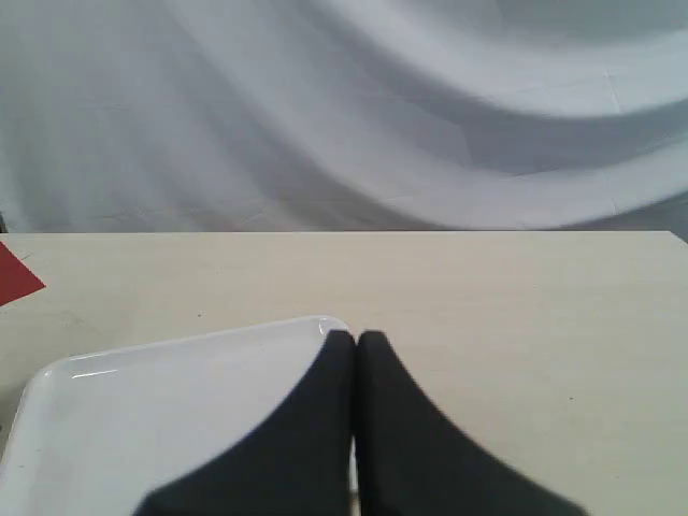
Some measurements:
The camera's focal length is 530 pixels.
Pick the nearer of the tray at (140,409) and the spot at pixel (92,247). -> the tray at (140,409)
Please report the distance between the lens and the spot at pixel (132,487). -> roughly 0.348 m
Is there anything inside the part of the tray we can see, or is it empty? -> It looks empty.
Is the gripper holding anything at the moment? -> No, the gripper doesn't appear to be holding anything.
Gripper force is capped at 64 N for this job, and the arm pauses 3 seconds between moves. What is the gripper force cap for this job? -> The gripper force is capped at 64 N.
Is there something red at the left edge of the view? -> Yes, a red corner of something pokes in at the left edge.
